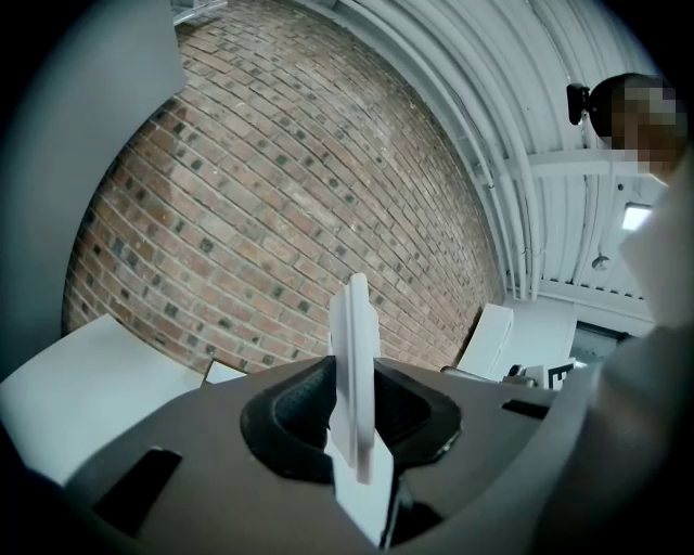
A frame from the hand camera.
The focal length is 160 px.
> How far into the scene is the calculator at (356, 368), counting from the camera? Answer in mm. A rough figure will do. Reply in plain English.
Roughly 77mm.
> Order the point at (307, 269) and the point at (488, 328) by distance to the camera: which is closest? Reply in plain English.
The point at (307, 269) sits closer.
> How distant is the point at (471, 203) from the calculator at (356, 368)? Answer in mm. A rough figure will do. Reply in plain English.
My estimate is 1520mm.
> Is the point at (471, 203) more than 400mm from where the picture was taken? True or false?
true
